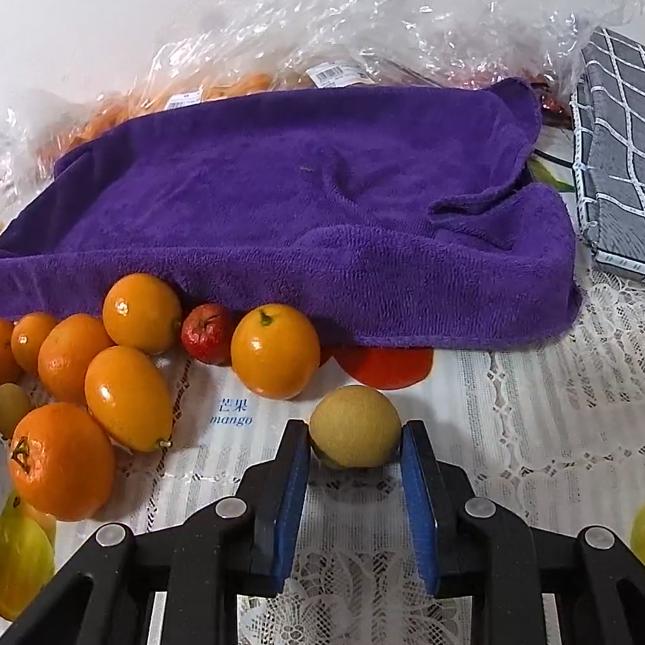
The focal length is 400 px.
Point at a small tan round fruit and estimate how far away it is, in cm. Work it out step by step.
Location: (355, 425)
Edges: (309, 426), (401, 426)
Size in pixels = 401 − 309 = 92 px
True size ≈ 2.7 cm
Distance from the camera = focal length × true size ÷ size in pixels = 400 × 2.7 ÷ 92 = 11.7 cm
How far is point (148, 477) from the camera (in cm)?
12.4
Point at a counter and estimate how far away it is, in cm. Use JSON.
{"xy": [542, 441], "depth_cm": 12.2}
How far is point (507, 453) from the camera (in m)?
0.121
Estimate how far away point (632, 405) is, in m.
0.124
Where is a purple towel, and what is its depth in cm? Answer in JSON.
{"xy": [296, 213], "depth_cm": 20.8}
